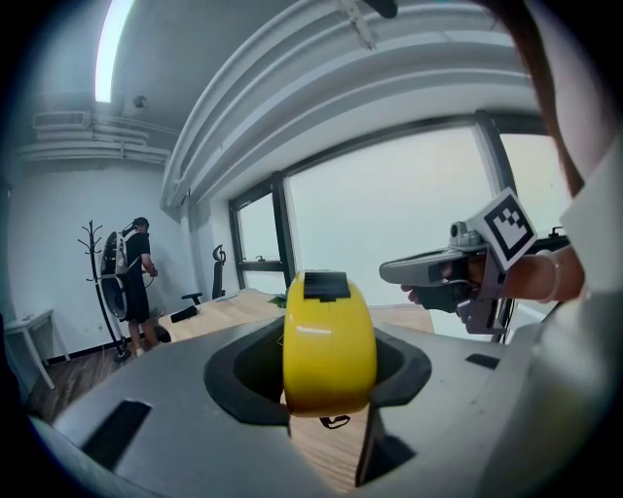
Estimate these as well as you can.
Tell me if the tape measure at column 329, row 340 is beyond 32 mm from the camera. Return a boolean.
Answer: True
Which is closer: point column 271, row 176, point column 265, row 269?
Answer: Point column 271, row 176.
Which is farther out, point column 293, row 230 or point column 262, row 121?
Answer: Point column 293, row 230.
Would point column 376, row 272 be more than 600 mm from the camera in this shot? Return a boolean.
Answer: True
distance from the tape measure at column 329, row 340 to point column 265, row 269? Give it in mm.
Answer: Around 1616 mm.
